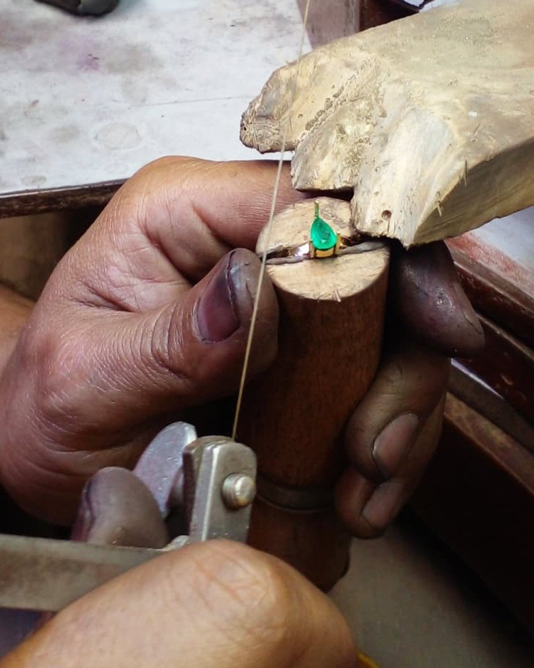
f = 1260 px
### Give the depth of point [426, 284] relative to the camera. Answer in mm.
267 mm

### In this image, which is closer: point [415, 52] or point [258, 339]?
point [258, 339]

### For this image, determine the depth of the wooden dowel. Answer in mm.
273 mm

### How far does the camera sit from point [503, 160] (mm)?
267 mm

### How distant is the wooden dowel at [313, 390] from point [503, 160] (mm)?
63 mm

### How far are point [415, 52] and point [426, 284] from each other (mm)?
63 mm

